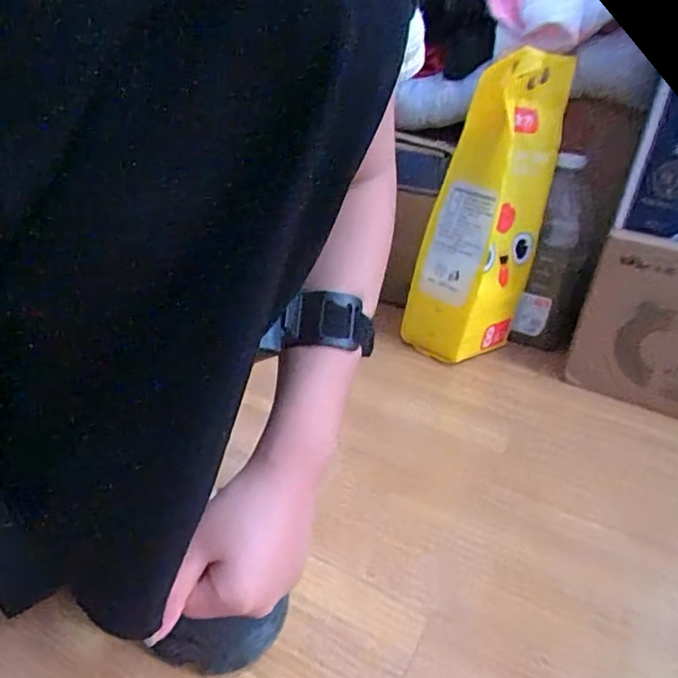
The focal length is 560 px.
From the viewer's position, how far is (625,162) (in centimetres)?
74.7

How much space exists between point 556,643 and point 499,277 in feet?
1.658

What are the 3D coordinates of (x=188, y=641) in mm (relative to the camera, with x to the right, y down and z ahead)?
(-92, 184, 341)

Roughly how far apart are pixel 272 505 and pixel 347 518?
176 millimetres

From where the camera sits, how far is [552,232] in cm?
86.6

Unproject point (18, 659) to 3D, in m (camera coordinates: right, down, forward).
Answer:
(-0.198, 0.198, 0.345)

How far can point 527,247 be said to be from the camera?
2.686 feet

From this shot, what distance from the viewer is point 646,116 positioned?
72.5 centimetres

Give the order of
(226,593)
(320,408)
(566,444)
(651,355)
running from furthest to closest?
(651,355) → (566,444) → (320,408) → (226,593)

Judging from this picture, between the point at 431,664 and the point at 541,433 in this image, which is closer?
the point at 431,664

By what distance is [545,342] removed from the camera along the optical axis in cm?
86.1

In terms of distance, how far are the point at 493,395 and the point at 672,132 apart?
398mm

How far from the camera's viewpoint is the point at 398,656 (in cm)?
37.6

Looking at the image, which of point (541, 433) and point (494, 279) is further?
point (494, 279)

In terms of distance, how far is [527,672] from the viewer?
0.386 metres

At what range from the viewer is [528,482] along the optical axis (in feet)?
1.936

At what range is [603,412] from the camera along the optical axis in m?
0.732

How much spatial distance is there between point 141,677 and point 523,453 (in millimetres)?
458

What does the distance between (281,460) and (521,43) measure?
2.387ft

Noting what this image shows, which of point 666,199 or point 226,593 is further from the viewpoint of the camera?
point 666,199

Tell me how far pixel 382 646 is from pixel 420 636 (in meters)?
0.029

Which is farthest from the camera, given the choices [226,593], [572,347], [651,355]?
[572,347]

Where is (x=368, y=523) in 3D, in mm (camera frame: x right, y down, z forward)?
(26, 162, 490)
